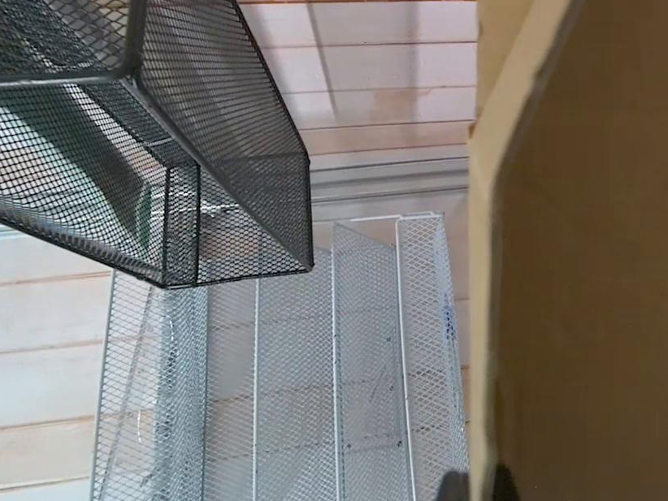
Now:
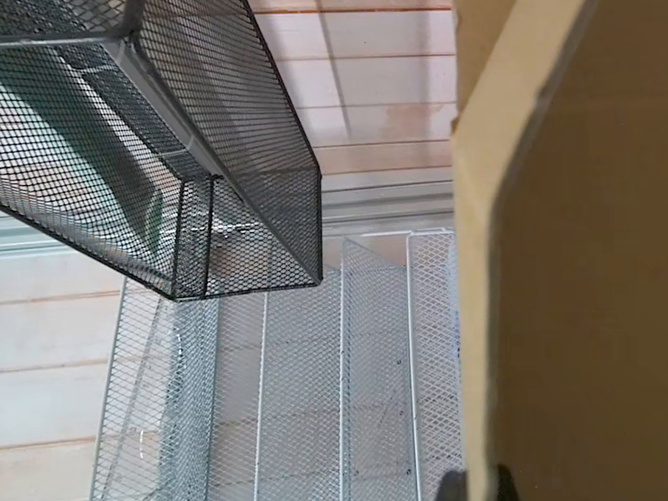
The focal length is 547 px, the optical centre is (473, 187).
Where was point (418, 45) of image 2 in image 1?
[408, 34]
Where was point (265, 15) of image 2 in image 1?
[250, 5]
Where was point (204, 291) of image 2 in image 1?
[195, 278]
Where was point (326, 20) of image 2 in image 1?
[313, 10]
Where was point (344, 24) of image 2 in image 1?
[332, 14]
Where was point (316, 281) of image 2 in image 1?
[307, 267]
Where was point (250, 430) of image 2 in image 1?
[244, 407]
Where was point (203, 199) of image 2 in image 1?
[190, 185]
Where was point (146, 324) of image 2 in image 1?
[139, 306]
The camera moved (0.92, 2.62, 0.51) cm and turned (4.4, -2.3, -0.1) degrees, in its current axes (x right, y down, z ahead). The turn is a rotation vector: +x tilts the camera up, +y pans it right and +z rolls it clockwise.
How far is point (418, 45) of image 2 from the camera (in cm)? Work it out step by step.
In image 1: (408, 34)
Lens distortion: small, but non-square pixels can throw off triangulation
Estimated depth ≈ 44.4 cm
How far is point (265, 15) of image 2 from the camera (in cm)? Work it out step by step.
In image 1: (250, 5)
Lens distortion: small, but non-square pixels can throw off triangulation
Estimated depth ≈ 40.2 cm
